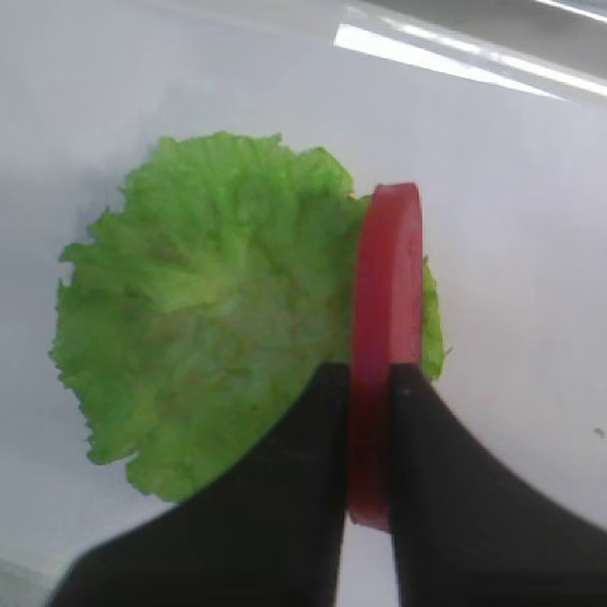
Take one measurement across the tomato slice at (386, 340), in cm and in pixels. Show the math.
Actual size: about 7.0 cm
Endpoints: (377, 528), (394, 185)
Size in the image = sqrt((394 - 377)^2 + (528 - 185)^2) = 343 px
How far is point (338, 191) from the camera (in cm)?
20.5
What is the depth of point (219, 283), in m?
0.217
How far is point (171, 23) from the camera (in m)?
0.201
